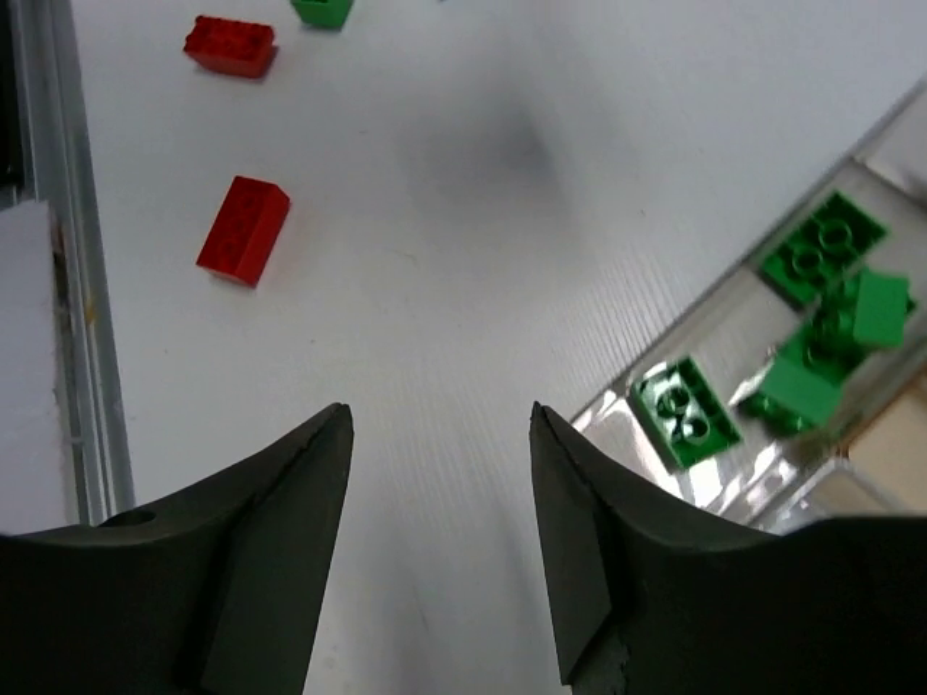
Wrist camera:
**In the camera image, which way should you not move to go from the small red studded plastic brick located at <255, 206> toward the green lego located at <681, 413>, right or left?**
left

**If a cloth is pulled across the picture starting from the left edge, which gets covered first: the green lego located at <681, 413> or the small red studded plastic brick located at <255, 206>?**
the small red studded plastic brick

